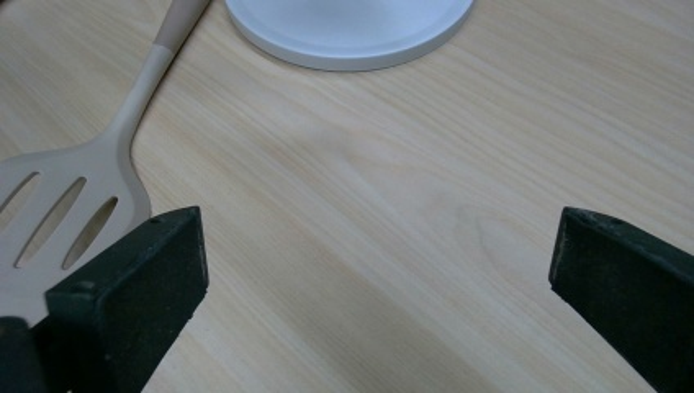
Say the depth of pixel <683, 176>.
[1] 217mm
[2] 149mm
[1] 217mm
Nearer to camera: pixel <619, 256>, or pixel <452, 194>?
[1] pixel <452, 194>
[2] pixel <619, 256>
[2] pixel <619, 256>
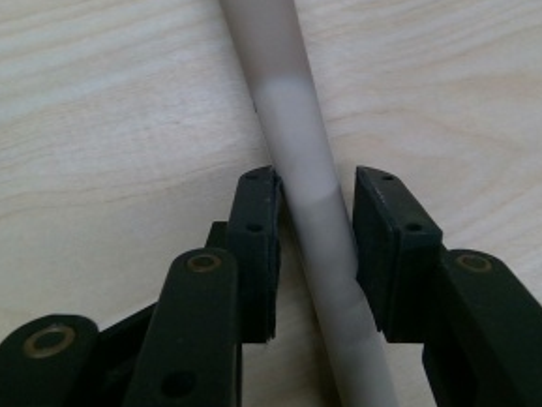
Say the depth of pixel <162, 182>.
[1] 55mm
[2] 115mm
[2] 115mm
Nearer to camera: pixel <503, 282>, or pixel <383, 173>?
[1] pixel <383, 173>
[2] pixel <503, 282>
[2] pixel <503, 282>
